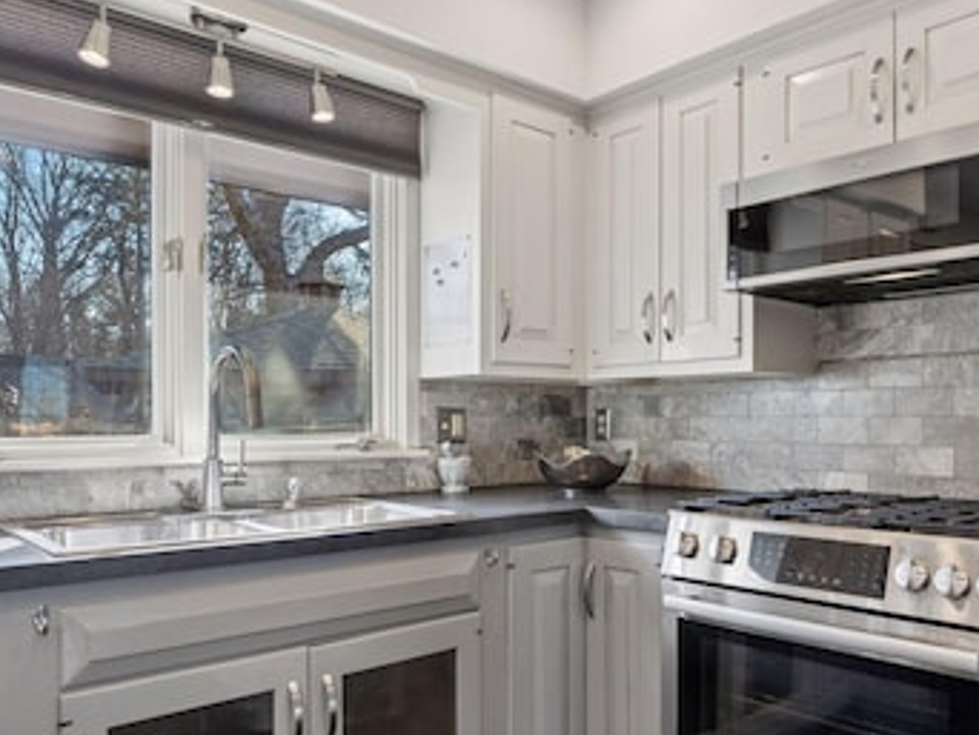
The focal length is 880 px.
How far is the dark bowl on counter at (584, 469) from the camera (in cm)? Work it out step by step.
Edge pixels: (537, 463), (626, 471)
Real size ≈ 28.2 cm
Size in pixels = √((626 − 537)² + (471 − 463)²) = 89 px
Depth = focal length × real size / size in pixels = 880 × 28.2 / 89 = 278.8 cm
